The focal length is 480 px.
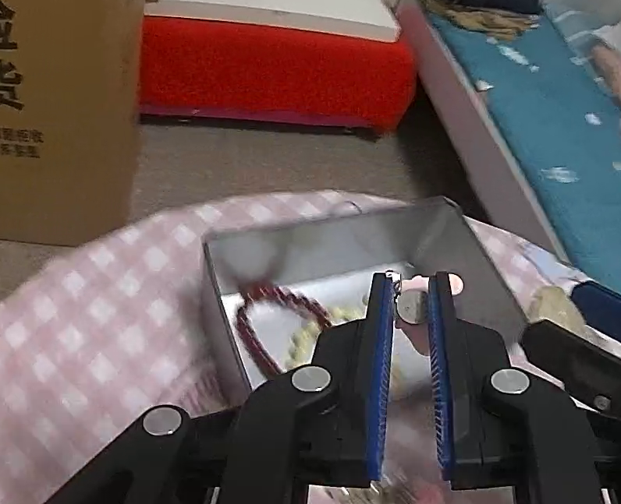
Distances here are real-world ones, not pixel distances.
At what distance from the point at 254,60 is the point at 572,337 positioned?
1143 millimetres

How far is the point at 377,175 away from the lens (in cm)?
140.4

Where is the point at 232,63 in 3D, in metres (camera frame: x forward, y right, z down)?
(1.139, -0.211, -0.460)

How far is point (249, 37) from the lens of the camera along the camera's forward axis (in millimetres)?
1086

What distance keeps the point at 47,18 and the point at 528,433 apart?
78.9 centimetres

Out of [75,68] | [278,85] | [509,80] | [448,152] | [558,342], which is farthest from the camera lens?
[448,152]

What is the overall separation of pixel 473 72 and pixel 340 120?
426mm

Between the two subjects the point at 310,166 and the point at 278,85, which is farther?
the point at 310,166

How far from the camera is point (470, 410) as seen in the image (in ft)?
0.26

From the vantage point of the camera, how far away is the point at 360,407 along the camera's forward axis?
3.27 inches

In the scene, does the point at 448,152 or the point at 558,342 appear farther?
the point at 448,152

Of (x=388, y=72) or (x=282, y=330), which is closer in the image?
(x=282, y=330)

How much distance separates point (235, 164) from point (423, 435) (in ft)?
3.75

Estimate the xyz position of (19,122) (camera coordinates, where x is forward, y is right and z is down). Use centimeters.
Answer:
(74.7, -54.7, -20.1)

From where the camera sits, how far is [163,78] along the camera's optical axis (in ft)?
3.73

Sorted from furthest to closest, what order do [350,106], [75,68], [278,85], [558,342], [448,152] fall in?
[448,152] > [350,106] > [278,85] > [75,68] > [558,342]

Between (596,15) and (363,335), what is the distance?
1942 millimetres

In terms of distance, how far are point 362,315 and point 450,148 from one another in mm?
1409

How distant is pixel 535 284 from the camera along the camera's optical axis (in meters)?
0.33

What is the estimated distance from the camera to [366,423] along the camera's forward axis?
80 mm

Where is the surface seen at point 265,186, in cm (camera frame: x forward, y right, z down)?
(129.3, -12.2, -17.2)

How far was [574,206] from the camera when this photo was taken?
85.7 cm

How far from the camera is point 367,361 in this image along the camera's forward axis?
93mm
